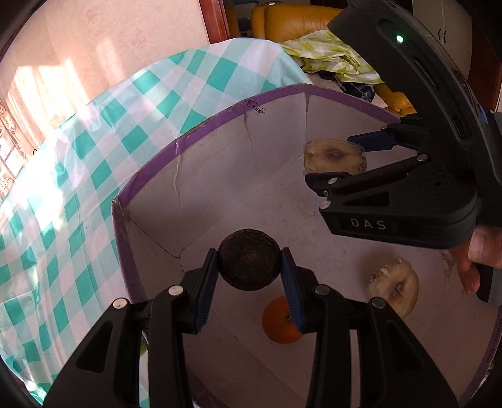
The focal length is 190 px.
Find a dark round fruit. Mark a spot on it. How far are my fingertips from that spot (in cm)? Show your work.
Where the fingertips would meet: at (249, 256), depth ≈ 13.1 cm
Dark round fruit: at (248, 254), depth ≈ 11.1 cm
Forward = object depth − fingertip depth = 11.1 − 13.1 = -2.0 cm
Right of the fingertips ≈ -0.1 cm
Down from the fingertips ≈ -0.7 cm
Total distance = √(forward² + right² + down²) = √((-2.0)² + (-0.1)² + (-0.7)²) = 2.1 cm
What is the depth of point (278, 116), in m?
0.21
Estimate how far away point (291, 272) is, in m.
0.09
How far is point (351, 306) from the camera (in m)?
0.07
